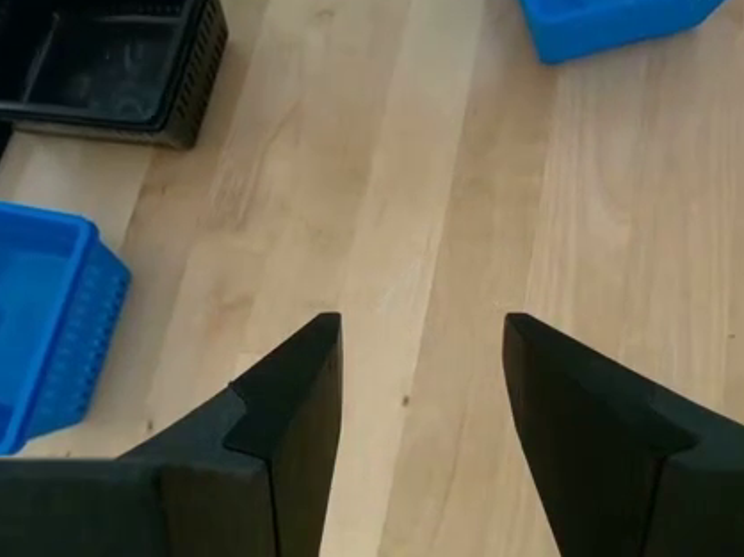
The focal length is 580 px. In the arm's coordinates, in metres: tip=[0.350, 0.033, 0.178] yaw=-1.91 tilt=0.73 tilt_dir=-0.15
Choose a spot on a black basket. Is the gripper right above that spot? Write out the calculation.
Black basket: pixel (86, 40)
Spot straight below the gripper: (455, 416)
Gap right in the picture ≈ -0.235 m
Gap up in the picture ≈ 0.247 m
Picture right, in the arm's axes = (cos(yaw), sin(yaw)) = (cos(-1.91), sin(-1.91)) = (-0.333, -0.943)
Picture up, in the arm's axes = (-sin(yaw), cos(yaw)) = (0.943, -0.333)
Move = gap right × picture right + gap up × picture up = -0.235 × (-0.333, -0.943) + 0.247 × (0.943, -0.333) = (0.311, 0.139) m
New position = tip + move = (0.350, 0.033) + (0.311, 0.139) = (0.661, 0.172) m
Length of the move = √(0.311² + 0.139²) = 0.341 m
Lined up (within 0.02 m)? 0.341 ≥ 0.02, so no
